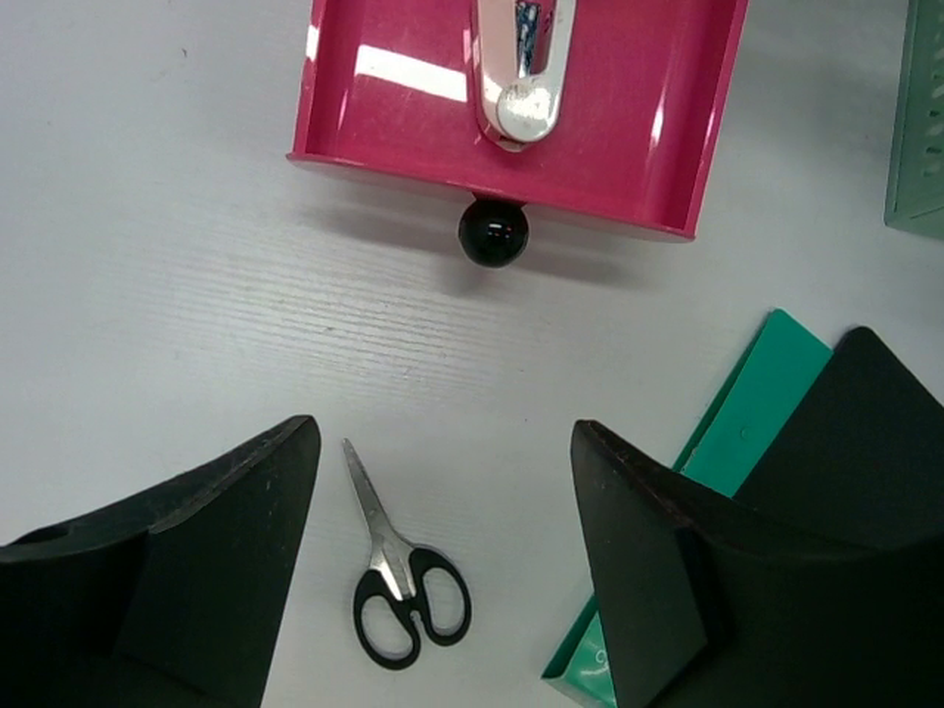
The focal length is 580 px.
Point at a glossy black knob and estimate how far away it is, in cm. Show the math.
Location: (493, 227)
Edge pixels: (486, 266), (499, 201)
Size in the image = sqrt((499 - 486)^2 + (266 - 201)^2) = 66 px
Actual size: about 2.9 cm
Depth = focal length * actual size / size in the image = 580 * 2.9 / 66 = 25.5 cm
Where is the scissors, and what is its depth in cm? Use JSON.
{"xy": [398, 568], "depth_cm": 29.2}
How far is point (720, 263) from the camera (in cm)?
33.2
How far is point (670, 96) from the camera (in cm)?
26.4
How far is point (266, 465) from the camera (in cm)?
11.1
